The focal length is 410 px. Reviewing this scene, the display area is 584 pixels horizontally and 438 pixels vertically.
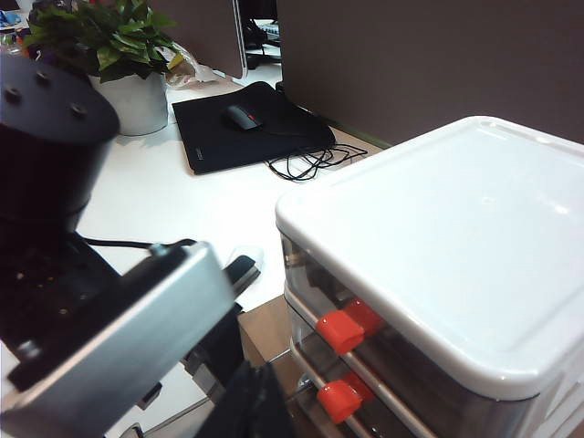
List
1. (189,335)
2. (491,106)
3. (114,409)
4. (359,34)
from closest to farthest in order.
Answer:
(114,409) → (189,335) → (491,106) → (359,34)

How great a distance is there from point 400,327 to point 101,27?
84.4 centimetres

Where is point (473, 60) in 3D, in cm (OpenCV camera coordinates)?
(24.0, -21.5, 57.0)

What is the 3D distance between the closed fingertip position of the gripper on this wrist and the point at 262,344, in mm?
242

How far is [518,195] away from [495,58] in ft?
1.414

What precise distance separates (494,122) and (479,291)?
5.92 inches

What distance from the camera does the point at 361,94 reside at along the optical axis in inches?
30.83

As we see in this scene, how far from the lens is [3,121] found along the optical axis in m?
0.131

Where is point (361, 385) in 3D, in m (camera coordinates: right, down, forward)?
(0.031, 0.079, 0.197)

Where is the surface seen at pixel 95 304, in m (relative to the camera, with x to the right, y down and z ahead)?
(-0.058, 0.025, 0.120)

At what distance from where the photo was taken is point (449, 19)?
575mm

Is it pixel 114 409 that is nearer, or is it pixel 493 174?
pixel 114 409

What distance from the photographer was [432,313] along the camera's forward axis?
0.462 feet

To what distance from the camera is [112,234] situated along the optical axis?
626 mm

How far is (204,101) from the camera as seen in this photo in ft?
3.311

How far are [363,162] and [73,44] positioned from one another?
31.25 inches

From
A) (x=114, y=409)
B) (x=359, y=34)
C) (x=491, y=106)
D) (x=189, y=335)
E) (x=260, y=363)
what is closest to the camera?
(x=114, y=409)

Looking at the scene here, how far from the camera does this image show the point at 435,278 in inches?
6.06

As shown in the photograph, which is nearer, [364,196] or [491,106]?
[364,196]

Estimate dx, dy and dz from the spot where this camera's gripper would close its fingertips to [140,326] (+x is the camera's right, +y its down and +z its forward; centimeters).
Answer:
(-3.6, -0.6, 2.5)

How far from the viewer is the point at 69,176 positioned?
0.495ft

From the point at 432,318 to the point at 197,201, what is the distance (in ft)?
1.940

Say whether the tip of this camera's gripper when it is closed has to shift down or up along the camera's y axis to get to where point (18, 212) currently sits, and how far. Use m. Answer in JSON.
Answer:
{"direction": "up", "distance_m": 0.039}

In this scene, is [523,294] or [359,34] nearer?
[523,294]

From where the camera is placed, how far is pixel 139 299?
0.122m

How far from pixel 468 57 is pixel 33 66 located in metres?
0.561

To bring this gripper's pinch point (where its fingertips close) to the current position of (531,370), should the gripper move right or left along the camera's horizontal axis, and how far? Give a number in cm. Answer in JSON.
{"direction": "right", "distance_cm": 7.7}
